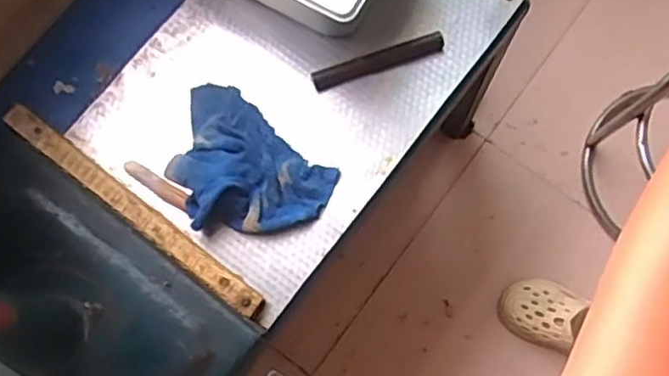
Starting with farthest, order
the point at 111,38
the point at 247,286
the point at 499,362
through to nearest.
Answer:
1. the point at 499,362
2. the point at 111,38
3. the point at 247,286

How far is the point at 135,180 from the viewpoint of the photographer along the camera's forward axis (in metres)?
0.890

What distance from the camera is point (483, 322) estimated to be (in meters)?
1.321

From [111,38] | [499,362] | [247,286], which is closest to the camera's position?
[247,286]

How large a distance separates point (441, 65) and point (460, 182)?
1.696 ft

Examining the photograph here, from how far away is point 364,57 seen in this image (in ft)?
2.916

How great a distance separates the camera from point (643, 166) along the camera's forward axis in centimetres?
116.6

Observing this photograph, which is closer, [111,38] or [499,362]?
[111,38]

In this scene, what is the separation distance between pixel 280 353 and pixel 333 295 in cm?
15.4

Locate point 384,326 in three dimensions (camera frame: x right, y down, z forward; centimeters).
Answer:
(10.0, 27.7, 134.8)

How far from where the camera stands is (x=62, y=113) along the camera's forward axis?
91.7 cm

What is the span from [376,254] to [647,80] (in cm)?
67.7

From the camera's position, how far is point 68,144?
2.912ft

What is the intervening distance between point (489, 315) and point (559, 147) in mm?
378

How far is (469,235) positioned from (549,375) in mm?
312

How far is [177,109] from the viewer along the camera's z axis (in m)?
0.910

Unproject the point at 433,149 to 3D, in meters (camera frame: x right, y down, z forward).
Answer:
(0.208, -0.080, 1.408)

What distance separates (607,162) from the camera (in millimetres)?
1369

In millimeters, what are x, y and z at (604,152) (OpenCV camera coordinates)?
(558, -74, 1370)

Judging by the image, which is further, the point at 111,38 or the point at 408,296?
the point at 408,296

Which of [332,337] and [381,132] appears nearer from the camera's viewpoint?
[381,132]

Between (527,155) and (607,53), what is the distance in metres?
0.279

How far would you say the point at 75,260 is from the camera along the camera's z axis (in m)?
0.829
